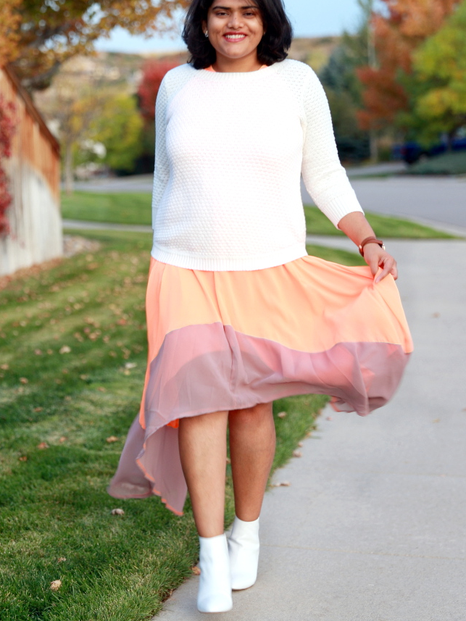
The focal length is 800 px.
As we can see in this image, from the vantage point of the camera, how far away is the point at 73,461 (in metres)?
3.83

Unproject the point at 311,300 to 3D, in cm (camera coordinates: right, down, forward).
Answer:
(25, -3, 253)

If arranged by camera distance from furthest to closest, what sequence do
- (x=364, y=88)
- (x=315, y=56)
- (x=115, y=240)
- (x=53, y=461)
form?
(x=315, y=56) > (x=364, y=88) > (x=115, y=240) > (x=53, y=461)

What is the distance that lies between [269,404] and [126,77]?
3741 cm

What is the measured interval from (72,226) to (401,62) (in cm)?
2818

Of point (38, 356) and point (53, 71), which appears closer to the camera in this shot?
point (38, 356)

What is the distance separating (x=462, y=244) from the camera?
468 inches

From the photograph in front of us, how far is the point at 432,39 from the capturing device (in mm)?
33311

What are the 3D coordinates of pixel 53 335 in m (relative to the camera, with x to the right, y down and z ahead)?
(-1.49, 0.21, 6.62)

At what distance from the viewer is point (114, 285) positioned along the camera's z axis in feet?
28.6

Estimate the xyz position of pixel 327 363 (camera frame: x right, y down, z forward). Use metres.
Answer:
(0.30, 0.17, 2.48)

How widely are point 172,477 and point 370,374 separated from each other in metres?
0.75

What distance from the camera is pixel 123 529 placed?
9.94ft

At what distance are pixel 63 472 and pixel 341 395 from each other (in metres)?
1.66

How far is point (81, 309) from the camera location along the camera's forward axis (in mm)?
7644

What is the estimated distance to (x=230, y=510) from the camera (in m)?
3.19

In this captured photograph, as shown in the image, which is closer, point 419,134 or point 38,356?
point 38,356

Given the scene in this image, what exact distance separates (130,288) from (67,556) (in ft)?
19.3

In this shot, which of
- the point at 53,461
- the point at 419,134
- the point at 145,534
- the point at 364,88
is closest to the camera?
the point at 145,534

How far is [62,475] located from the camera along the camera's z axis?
3.64 metres

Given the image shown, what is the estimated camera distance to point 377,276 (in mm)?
2518

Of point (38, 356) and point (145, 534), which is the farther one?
point (38, 356)

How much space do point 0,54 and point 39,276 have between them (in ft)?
8.11
